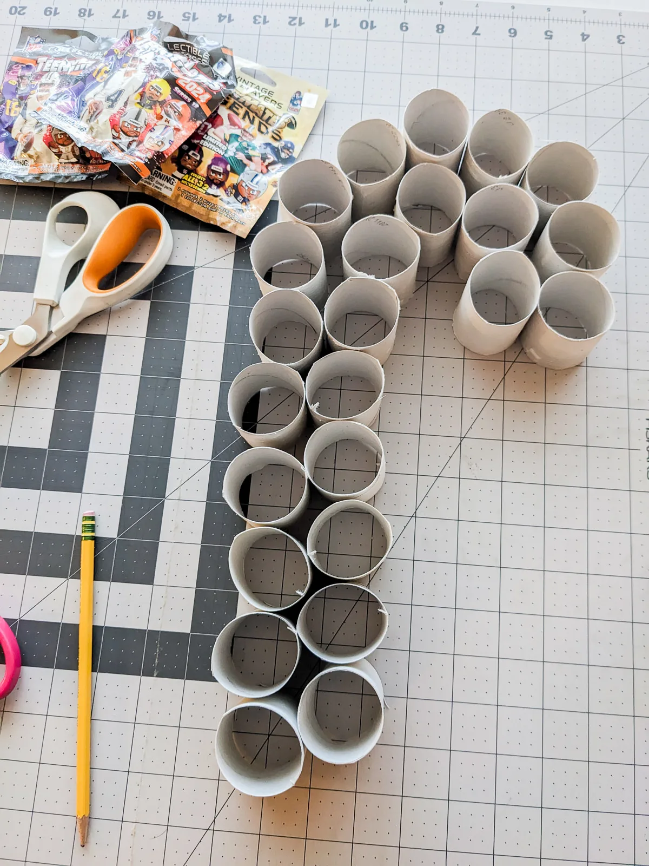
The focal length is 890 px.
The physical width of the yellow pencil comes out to 0.006 meters.
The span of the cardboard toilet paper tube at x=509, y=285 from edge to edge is 0.039 meters.
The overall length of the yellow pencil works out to 0.182 meters.
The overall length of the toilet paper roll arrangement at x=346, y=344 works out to 0.402 meters.
